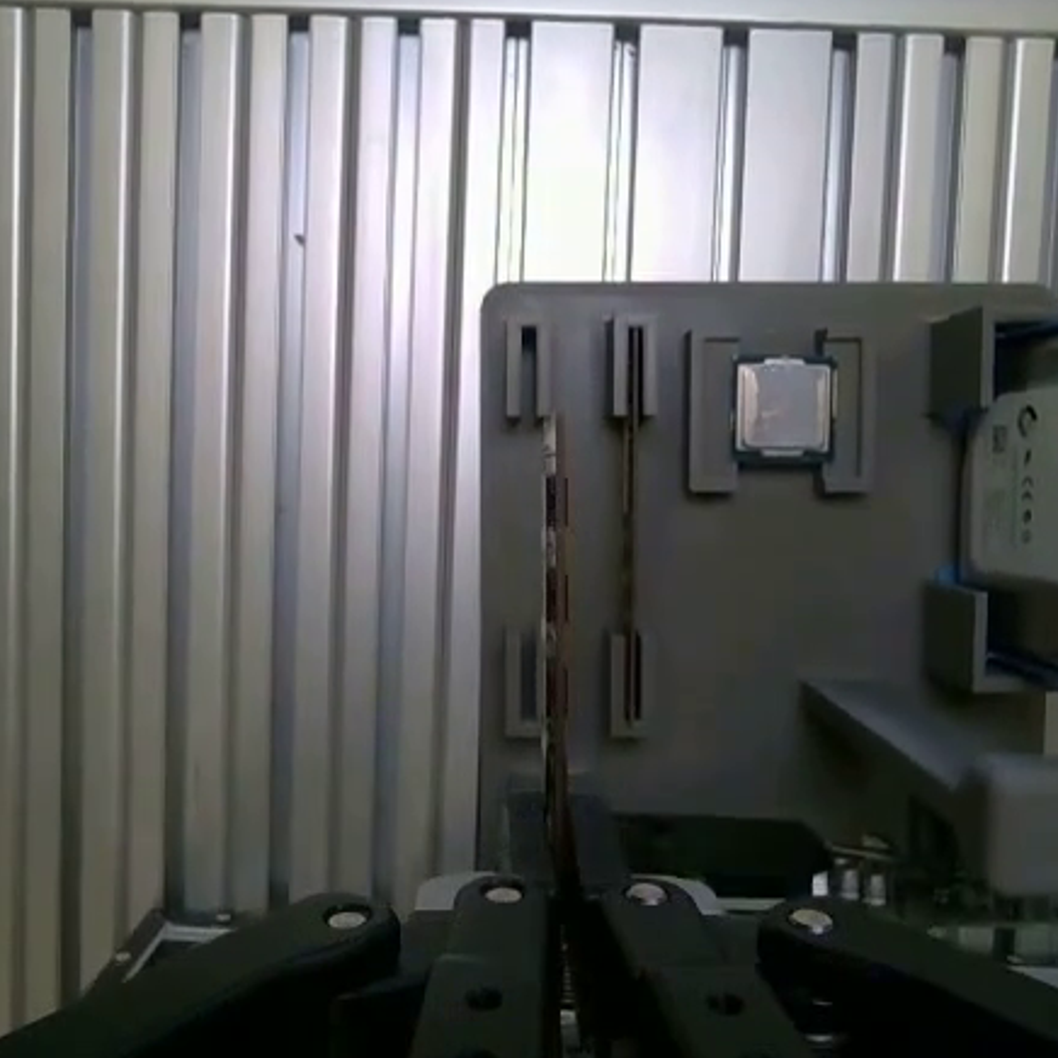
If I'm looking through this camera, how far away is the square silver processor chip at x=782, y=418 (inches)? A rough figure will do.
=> 13 in from the camera.
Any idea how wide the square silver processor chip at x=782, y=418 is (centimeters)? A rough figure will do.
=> Approximately 3 cm.
